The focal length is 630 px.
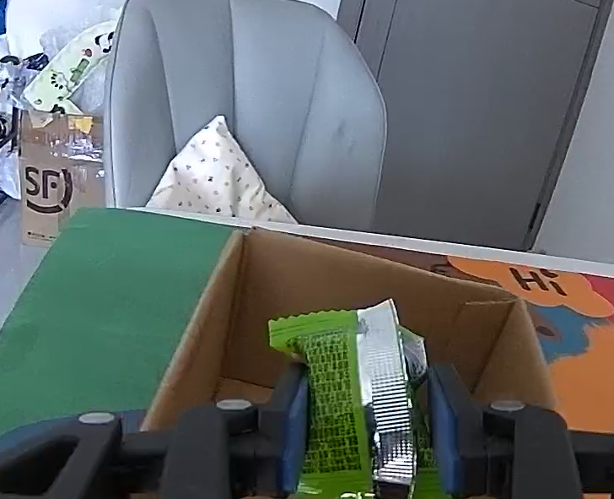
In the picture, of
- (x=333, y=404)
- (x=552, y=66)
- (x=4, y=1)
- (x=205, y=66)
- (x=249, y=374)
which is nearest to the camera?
(x=333, y=404)

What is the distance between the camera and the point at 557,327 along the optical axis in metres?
0.47

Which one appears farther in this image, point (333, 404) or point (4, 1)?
point (4, 1)

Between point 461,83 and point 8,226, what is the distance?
1.44 metres

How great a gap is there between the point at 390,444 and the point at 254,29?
0.83 metres

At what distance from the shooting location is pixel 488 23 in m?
1.73

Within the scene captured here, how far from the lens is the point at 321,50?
2.974ft

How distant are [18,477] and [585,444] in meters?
0.09

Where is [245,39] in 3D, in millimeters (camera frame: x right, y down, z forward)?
(-92, -300, 867)

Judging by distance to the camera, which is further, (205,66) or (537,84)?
(537,84)

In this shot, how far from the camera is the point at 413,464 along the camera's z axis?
120 millimetres

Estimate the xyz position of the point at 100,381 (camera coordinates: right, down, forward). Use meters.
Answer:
(-0.113, 0.071, 0.325)

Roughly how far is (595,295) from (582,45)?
1525 millimetres

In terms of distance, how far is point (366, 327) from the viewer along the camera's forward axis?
5.63 inches

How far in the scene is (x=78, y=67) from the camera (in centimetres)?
143.1

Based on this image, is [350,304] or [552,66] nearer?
[350,304]

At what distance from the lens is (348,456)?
12.6 centimetres

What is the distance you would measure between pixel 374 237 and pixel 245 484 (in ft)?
1.51

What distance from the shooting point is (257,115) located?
894 mm

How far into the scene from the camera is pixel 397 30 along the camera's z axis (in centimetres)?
173.3

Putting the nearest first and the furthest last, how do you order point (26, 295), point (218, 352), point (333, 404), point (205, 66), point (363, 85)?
point (333, 404)
point (218, 352)
point (26, 295)
point (205, 66)
point (363, 85)

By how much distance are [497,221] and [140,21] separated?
61.66 inches

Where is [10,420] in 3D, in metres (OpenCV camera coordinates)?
(-0.151, 0.086, 0.284)
